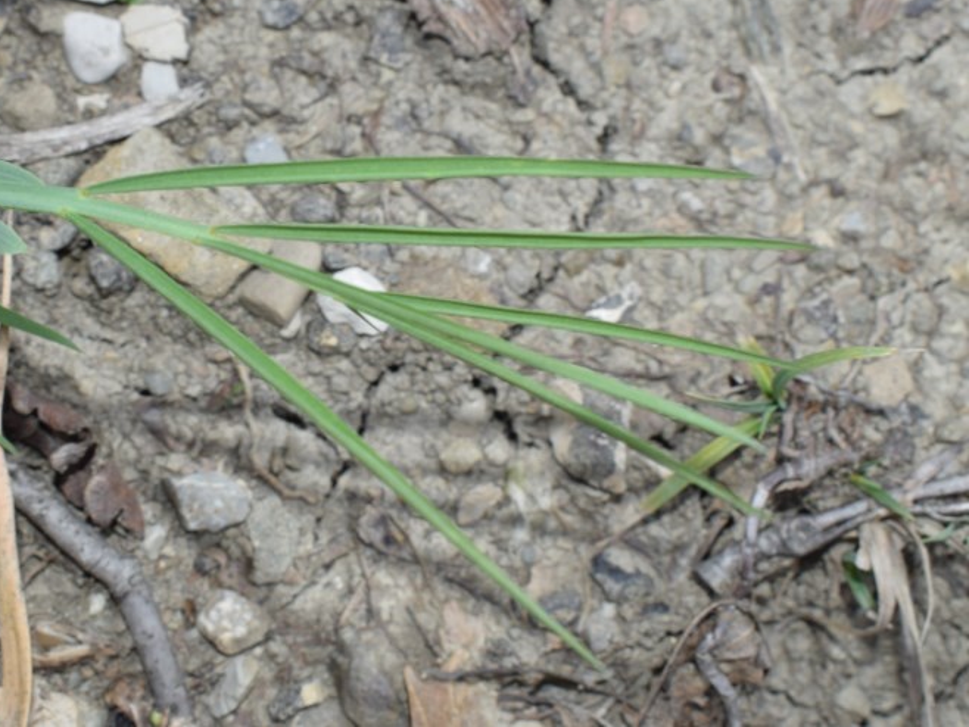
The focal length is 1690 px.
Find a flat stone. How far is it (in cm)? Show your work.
Location: (178, 205)
Edge pixels: (117, 144), (237, 278)
Size in the image = sqrt((237 - 117)**2 + (278 - 144)**2) = 180 px
Physical size ~ 2.1 cm
Depth = focal length * physical size / size in the image = 1690 * 2.1 / 180 = 19.7 cm
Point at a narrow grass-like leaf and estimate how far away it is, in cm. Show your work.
Location: (389, 174)
Edge pixels: (94, 186), (742, 174)
Size in the image = sqrt((742 - 94)**2 + (186 - 174)**2) = 648 px
Physical size ~ 5.9 cm
Depth = focal length * physical size / size in the image = 1690 * 5.9 / 648 = 15.4 cm
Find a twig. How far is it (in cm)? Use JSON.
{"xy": [56, 137], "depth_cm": 20.0}
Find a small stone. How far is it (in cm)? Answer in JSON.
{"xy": [209, 501], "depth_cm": 19.4}
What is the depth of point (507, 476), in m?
0.20
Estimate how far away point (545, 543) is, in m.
0.20
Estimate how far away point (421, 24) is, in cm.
20.9
